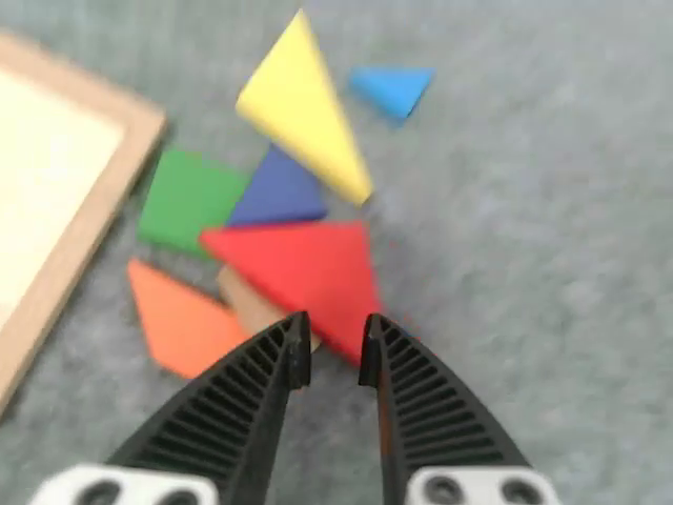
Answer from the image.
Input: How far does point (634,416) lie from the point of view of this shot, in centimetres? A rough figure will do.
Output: ~23 centimetres
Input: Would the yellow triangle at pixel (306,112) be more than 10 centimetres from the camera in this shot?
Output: Yes
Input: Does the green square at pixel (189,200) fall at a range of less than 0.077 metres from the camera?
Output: No
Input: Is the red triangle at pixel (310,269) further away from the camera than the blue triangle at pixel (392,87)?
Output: No
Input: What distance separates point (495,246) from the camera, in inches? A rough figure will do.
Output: ~9 inches
